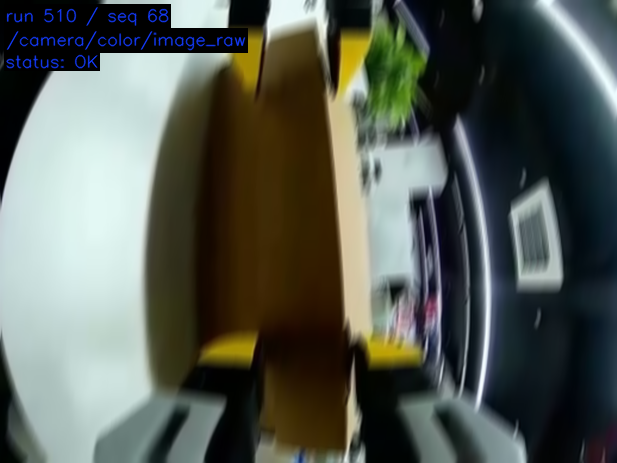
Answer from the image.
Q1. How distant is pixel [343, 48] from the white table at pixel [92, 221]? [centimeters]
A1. 16.8

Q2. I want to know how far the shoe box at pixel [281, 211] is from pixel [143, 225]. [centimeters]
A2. 7.8

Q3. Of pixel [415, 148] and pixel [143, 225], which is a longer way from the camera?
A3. pixel [415, 148]

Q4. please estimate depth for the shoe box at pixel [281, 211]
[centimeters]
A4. 12.5

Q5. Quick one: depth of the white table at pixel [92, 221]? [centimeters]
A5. 8.5

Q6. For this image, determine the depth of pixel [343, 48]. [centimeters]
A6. 12.2

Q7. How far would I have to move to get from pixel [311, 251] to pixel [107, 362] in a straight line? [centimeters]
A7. 11.8

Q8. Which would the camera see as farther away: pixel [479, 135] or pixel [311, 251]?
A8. pixel [479, 135]

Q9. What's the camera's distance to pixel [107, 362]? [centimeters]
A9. 7.9

